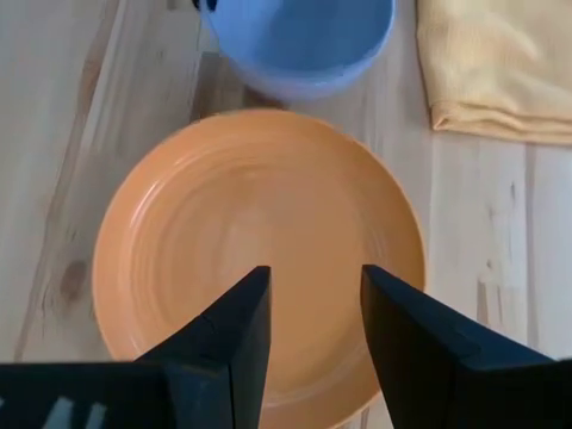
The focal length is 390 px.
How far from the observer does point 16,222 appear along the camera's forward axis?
311 mm

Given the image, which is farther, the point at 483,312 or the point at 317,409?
the point at 483,312

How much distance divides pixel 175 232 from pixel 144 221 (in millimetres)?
28

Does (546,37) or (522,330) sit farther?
(546,37)

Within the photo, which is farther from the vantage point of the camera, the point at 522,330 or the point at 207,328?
the point at 522,330

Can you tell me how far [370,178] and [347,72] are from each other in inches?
3.99

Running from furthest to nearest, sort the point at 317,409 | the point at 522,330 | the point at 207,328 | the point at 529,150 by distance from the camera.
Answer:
the point at 529,150
the point at 522,330
the point at 317,409
the point at 207,328

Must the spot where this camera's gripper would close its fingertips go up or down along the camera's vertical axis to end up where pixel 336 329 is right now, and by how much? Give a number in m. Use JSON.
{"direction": "down", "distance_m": 0.074}

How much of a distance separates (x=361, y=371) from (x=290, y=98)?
217 millimetres

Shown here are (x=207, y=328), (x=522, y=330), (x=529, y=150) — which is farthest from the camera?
(x=529, y=150)

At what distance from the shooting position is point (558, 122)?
1.200 ft

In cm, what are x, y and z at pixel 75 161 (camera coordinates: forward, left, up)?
(32.7, 18.0, 4.5)

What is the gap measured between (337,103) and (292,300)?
186 mm

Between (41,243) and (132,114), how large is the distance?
0.434 ft

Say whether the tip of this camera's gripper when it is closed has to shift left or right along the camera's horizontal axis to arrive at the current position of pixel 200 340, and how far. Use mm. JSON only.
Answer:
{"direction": "left", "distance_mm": 24}

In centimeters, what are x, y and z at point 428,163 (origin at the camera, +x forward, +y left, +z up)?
(35.5, -13.0, 4.6)

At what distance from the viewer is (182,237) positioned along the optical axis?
31.9 centimetres

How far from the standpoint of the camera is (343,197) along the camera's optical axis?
13.25 inches

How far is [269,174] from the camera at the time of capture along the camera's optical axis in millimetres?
337

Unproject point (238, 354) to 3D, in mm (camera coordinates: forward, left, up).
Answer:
(62, 8, -23)

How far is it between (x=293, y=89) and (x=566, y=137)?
280mm

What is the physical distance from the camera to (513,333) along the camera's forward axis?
1.060 ft

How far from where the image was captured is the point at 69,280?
0.30 metres

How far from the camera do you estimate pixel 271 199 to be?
333mm

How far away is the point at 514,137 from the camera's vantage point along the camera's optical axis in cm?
36.7

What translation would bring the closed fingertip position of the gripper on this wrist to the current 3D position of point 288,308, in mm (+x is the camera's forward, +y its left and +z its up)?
(204, 7, -57)

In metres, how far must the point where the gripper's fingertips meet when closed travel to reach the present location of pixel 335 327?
0.22
